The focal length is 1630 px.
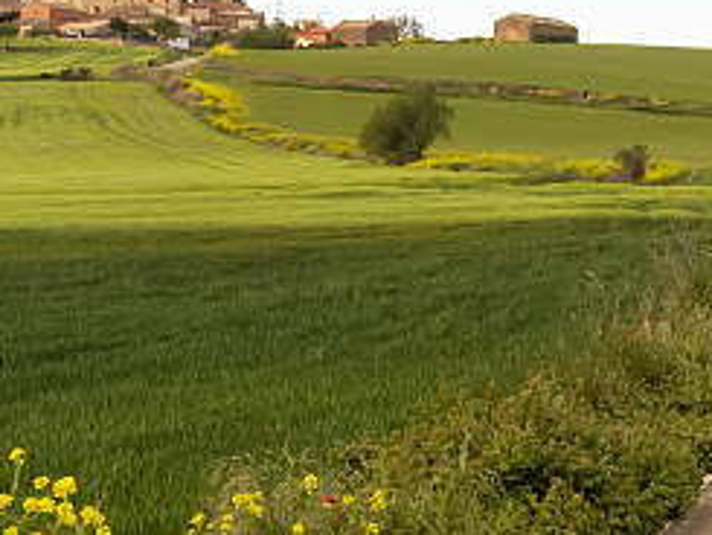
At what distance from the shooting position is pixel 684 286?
1638 centimetres

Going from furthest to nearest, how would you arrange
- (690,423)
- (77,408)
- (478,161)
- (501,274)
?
1. (478,161)
2. (501,274)
3. (77,408)
4. (690,423)

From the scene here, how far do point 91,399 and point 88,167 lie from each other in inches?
1873

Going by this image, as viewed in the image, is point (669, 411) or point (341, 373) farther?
point (341, 373)

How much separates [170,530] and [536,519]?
1.87 m

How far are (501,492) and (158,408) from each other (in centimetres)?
512

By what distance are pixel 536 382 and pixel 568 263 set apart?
702 inches

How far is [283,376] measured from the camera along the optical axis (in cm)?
1527

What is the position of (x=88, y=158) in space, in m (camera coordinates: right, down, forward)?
(-10.58, -4.32, 64.63)

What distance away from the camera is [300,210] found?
138ft

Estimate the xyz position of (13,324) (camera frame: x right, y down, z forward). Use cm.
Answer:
(-414, 68, 1990)

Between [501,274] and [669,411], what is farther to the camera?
[501,274]

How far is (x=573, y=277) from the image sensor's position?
82.9 ft

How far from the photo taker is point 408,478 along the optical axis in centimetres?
812

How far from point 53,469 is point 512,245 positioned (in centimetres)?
2261

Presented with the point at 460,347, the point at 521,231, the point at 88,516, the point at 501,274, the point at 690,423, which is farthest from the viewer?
the point at 521,231

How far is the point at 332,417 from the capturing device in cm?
1222

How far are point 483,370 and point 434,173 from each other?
4355cm

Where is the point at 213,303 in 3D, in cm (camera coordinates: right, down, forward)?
(-193, 49, 2222)

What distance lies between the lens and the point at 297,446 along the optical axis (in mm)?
10971

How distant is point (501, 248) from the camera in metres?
31.7

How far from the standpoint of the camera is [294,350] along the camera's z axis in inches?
683

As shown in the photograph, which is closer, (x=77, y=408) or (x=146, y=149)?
(x=77, y=408)
